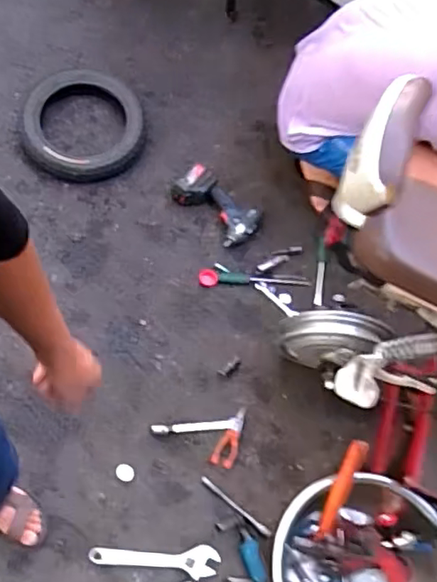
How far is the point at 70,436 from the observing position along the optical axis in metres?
1.292

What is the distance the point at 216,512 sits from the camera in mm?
1291

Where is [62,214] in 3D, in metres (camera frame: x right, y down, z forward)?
(-0.428, -0.200, 1.502)

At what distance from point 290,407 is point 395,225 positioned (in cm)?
62.0

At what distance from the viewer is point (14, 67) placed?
158.4cm

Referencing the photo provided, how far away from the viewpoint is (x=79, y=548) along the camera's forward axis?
120.0cm

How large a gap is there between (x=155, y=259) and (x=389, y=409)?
681 millimetres

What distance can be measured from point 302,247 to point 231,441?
0.560 metres

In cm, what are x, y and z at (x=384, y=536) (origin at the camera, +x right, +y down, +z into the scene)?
(36.3, 55.6, 127.0)

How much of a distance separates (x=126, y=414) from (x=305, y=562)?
1.750 ft

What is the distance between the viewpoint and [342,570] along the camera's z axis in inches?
48.91

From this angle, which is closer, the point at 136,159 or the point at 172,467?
the point at 172,467

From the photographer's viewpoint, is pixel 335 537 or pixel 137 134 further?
pixel 137 134

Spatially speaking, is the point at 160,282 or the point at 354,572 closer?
the point at 354,572

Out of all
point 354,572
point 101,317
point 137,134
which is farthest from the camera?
point 137,134

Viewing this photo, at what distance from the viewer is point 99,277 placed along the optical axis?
4.811 feet

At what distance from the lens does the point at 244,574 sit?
1.244 metres

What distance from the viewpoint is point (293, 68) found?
146.3 cm

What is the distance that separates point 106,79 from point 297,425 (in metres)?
1.057

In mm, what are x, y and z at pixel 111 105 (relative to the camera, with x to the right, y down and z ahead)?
(-306, -508, 1597)

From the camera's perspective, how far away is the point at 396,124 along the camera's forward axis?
0.748 m

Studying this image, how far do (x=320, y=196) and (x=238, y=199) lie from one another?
0.232 meters

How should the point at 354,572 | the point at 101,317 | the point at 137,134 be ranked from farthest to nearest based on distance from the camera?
the point at 137,134
the point at 101,317
the point at 354,572
